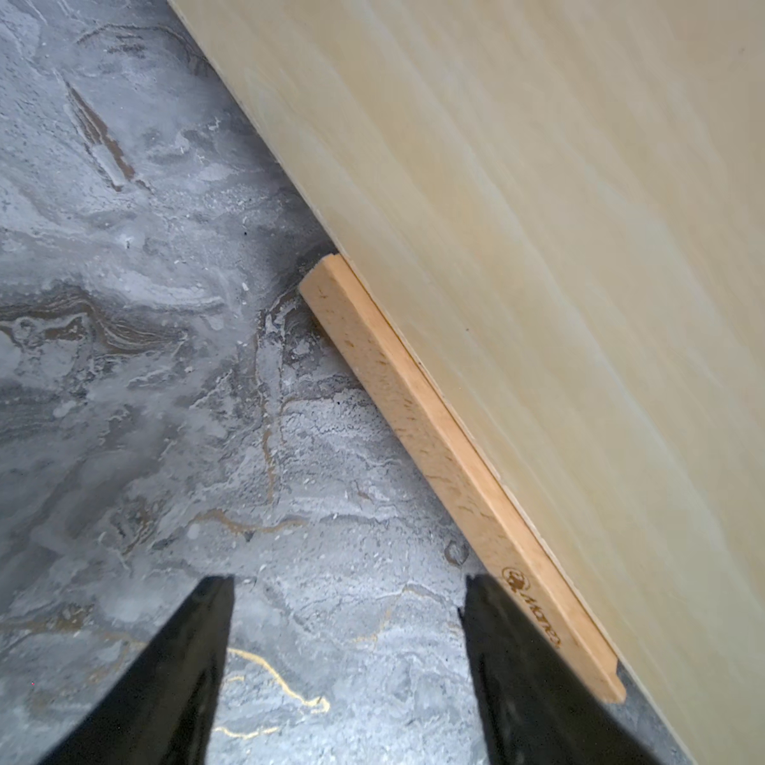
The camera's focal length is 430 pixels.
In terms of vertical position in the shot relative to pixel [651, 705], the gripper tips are further up.
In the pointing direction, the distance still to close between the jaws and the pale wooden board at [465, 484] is 7 cm.
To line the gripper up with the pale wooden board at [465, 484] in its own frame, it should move 4 cm to the right and 3 cm down.
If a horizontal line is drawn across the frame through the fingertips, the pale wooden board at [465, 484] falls above it.
